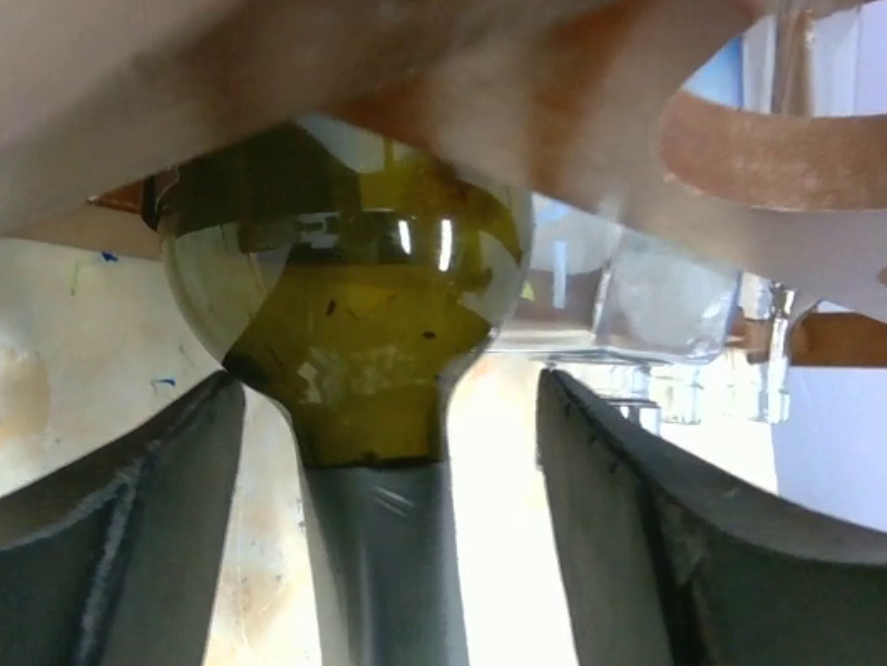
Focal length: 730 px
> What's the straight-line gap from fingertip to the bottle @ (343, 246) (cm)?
4.5 cm
